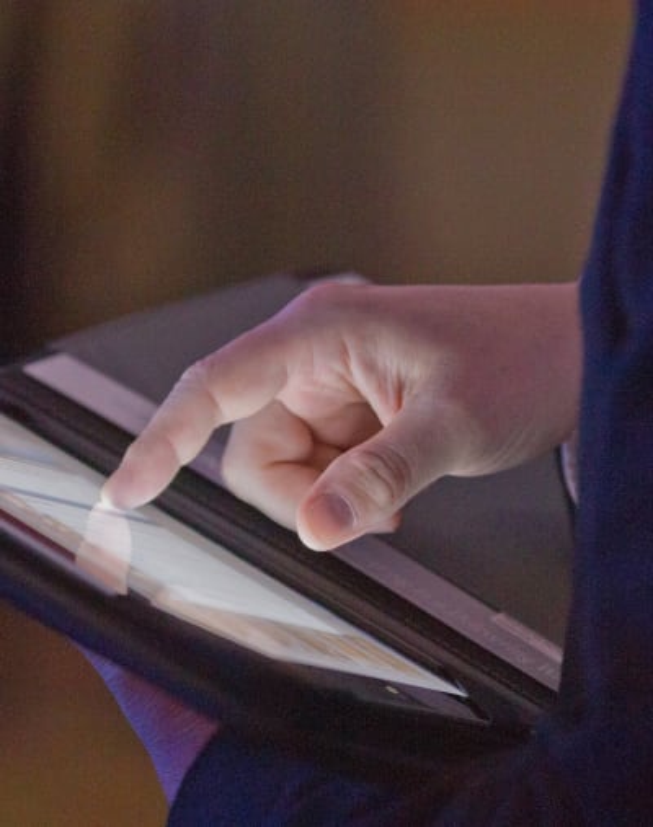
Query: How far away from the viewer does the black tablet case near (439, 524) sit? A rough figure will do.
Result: It's 52 cm away.
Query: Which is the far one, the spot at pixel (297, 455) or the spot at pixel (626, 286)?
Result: The spot at pixel (297, 455) is further.
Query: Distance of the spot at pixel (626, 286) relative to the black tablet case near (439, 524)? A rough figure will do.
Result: That's roughly 16 cm.
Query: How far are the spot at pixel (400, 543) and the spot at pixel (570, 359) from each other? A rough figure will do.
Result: My estimate is 8 cm.
